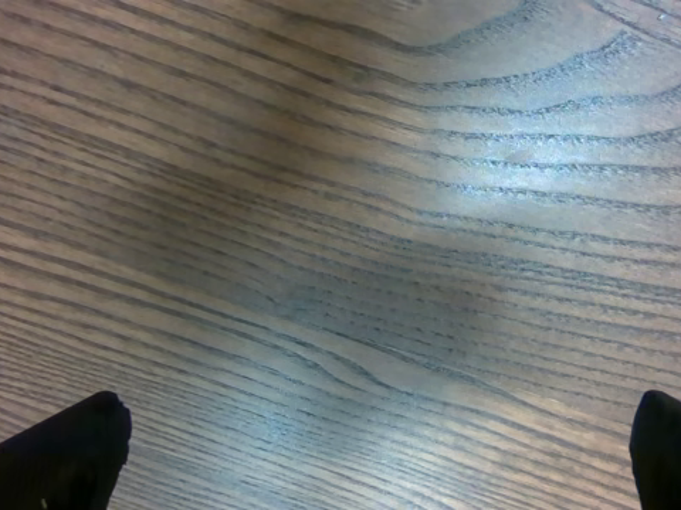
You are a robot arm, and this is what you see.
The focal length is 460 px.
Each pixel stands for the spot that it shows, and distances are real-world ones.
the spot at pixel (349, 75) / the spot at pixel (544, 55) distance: 59 mm.
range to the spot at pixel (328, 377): 168 mm.
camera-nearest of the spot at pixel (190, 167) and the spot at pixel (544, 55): The spot at pixel (544, 55).
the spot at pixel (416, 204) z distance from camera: 149 mm.
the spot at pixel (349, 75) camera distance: 141 mm.
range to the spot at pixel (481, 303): 155 mm.
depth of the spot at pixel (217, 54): 144 mm.
